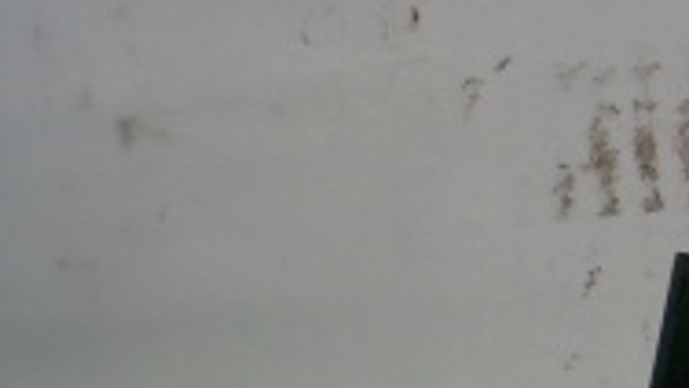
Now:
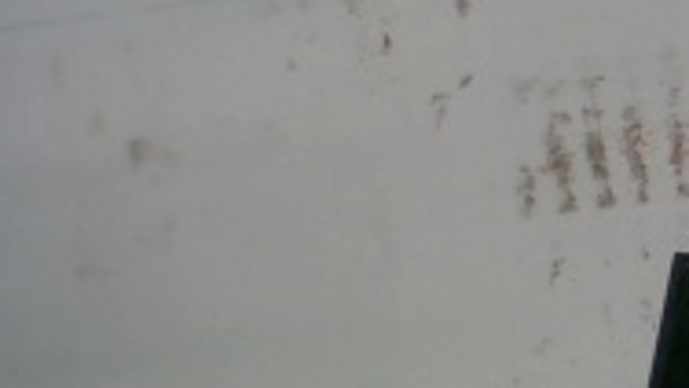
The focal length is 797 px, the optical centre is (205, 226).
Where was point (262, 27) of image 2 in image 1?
out of view
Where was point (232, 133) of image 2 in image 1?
[236, 115]
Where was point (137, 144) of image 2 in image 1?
[129, 123]
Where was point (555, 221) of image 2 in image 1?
[594, 225]
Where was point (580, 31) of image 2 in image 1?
[637, 11]
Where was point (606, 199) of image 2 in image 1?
[653, 203]
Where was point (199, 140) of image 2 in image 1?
[198, 122]
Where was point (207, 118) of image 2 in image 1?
[207, 97]
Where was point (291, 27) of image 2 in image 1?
out of view
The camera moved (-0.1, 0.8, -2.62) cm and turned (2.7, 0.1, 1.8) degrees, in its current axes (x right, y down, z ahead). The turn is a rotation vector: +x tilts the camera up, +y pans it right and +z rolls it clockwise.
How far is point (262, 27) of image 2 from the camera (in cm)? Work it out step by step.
Match in image 1: out of view, so can't triangulate
Depth: about 23.1 cm
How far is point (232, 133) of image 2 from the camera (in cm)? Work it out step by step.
Match in image 1: (236, 115)
Lens distortion: small
Corrected for the turn = (236, 115) rotated by (-2.7, -0.1, -1.8) degrees = (232, 152)
Disparity in y = 152 - 133 = 19 px
Pixels from centre = 152 - 226 = -74 px
Depth = (focal length * move down - pixels from centre * move ahead) / disparity = (797 * 0.8 - (-74) * (-2.62)) / 19 = (637.6 - 193.88) / 19 = 443.72 / 19 = 23.4 cm
